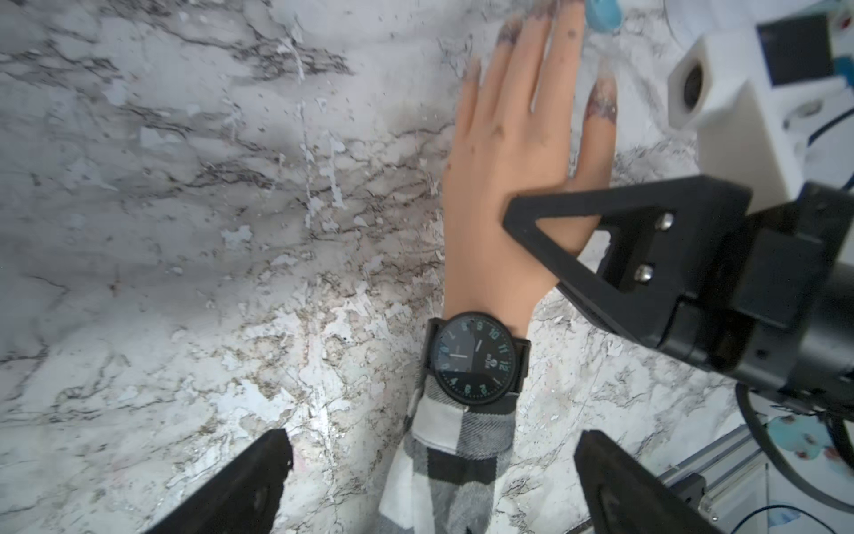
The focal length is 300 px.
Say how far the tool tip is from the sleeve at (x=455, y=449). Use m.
0.059m
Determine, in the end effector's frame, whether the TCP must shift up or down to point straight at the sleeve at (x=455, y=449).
Down
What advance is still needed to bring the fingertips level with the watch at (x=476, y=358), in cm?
4.8cm
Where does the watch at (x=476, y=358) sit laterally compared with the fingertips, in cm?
Right by 2.2cm
